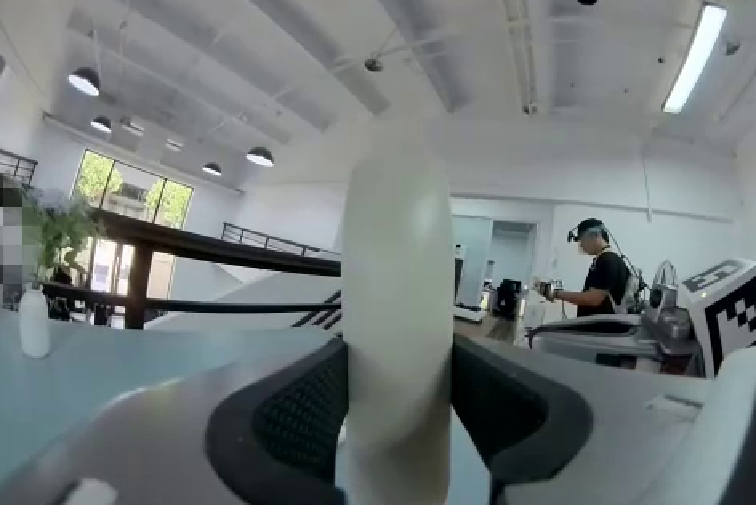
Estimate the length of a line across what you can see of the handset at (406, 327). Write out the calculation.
True span ≈ 4.4 cm
Opposite edges: (341, 327), (452, 327)
Span in pixels = 452 - 341 = 111 px
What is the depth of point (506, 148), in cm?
307.1
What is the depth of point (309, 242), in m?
4.643
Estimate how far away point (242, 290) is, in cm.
208.3
